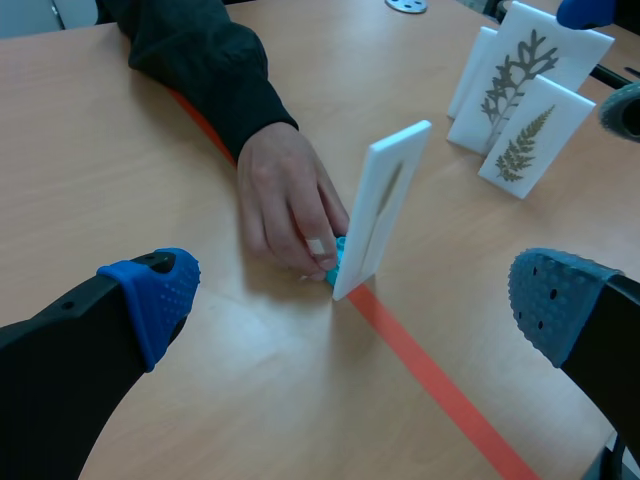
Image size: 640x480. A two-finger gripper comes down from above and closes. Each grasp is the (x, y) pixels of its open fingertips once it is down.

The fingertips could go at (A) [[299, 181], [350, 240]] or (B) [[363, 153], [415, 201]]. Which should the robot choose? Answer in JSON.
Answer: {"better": "B", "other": "misses"}

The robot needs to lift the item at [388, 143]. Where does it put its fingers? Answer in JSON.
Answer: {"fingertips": [[346, 162], [432, 194]]}

